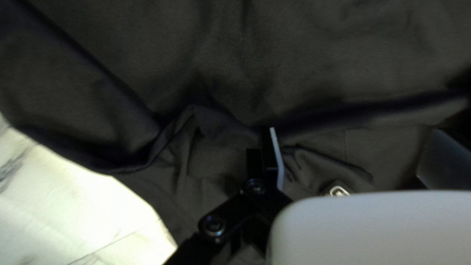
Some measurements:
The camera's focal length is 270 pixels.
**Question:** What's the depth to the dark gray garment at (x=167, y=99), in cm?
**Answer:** 17.1 centimetres.

